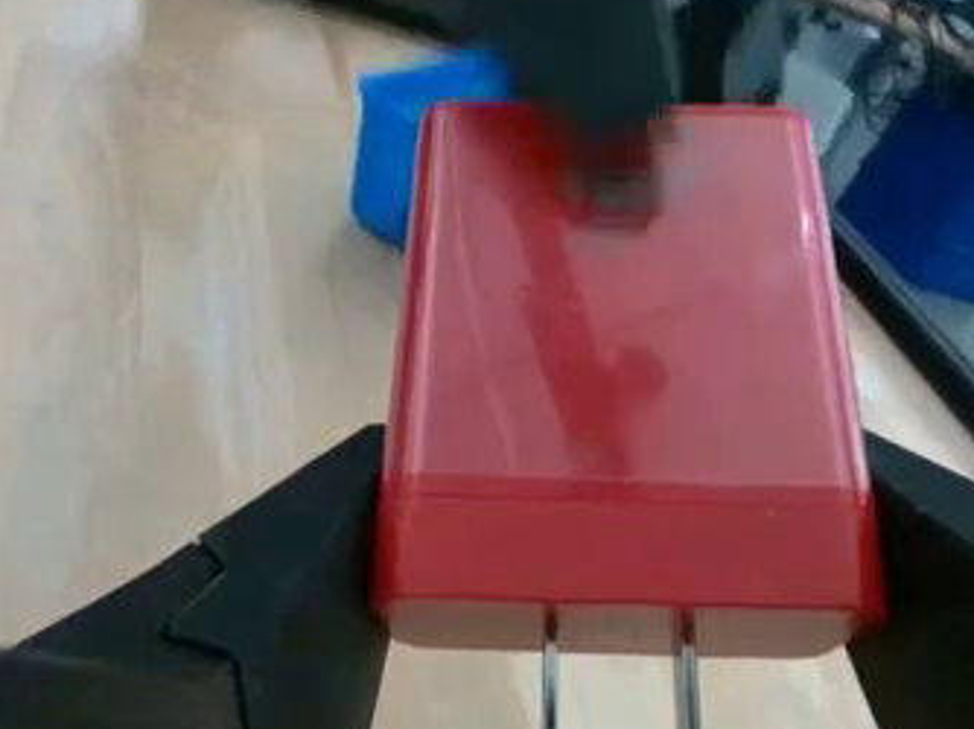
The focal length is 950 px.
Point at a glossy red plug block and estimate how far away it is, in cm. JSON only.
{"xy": [628, 485], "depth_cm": 8.3}
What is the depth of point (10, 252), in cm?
28.3
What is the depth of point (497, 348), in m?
0.091
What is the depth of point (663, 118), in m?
0.099
